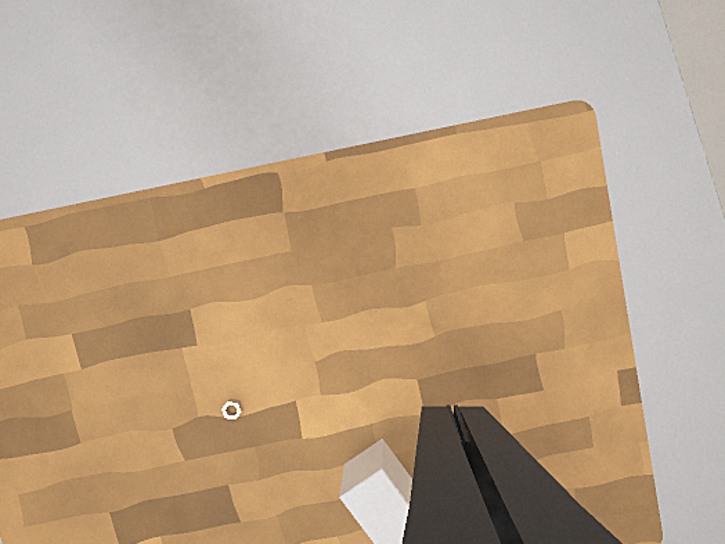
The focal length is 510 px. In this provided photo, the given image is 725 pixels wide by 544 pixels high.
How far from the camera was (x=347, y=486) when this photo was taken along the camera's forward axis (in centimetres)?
36.1

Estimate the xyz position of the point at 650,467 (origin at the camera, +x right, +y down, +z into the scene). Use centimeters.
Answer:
(22.3, 15.0, 39.0)

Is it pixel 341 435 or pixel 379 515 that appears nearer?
pixel 379 515

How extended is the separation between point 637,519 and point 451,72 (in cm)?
36.9

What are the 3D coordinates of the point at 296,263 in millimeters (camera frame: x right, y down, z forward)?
(-48, -6, 379)

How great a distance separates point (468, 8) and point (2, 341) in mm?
418

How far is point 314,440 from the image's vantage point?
15.67 inches

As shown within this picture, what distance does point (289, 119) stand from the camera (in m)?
0.366

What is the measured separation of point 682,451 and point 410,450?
210 millimetres

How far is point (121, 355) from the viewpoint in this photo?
39.5 cm

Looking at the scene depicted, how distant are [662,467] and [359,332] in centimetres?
25.7

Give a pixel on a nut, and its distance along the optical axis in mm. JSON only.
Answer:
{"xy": [233, 403], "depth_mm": 389}

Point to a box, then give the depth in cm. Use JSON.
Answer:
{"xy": [378, 497], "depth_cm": 35.4}

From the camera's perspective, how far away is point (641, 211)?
1.193ft

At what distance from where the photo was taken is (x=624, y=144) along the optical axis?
0.358 meters

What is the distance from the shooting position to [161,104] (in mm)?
368

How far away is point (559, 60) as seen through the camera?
35.2 centimetres
